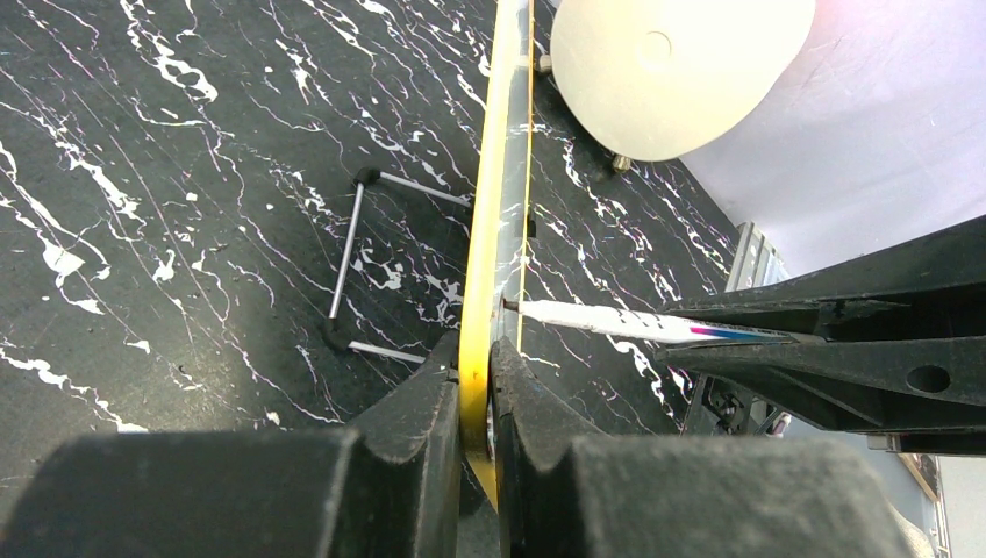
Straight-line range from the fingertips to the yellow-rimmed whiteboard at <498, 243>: 3.5 centimetres.
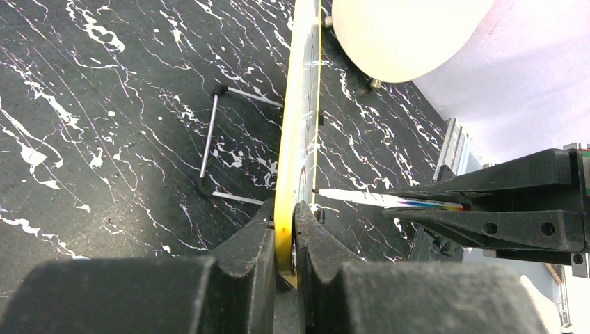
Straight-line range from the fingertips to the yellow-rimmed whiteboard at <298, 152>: 3.4 centimetres.
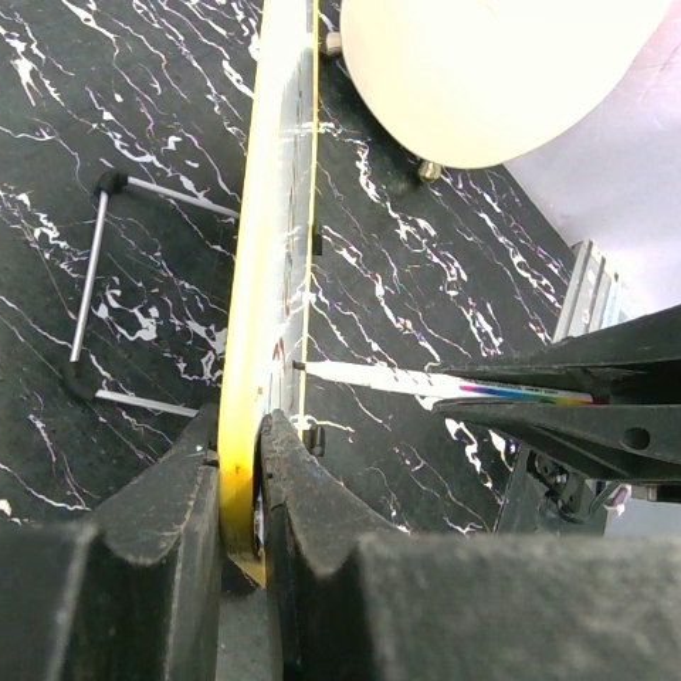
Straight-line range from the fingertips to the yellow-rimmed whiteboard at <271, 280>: 3.7 centimetres.
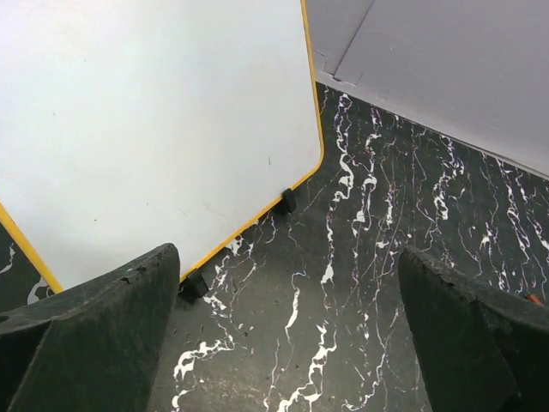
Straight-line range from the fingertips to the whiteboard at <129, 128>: 20.5 centimetres.
